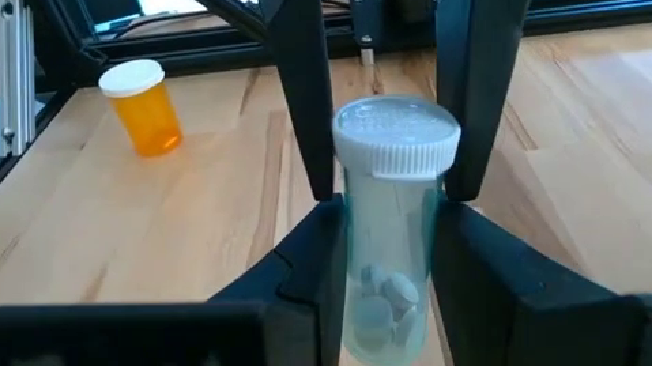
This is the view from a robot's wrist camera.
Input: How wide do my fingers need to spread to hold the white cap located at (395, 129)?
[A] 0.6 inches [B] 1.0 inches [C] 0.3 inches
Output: B
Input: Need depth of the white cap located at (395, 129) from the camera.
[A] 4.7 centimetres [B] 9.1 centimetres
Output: B
